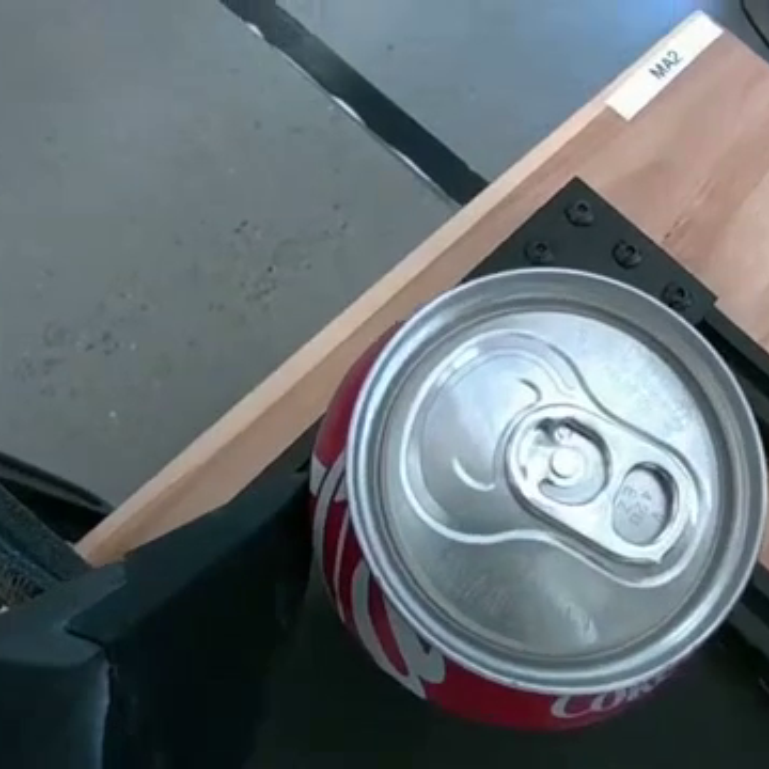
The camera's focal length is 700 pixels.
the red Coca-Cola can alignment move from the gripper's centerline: Left by 4 mm, then up by 18 mm.
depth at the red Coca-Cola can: 85 mm.
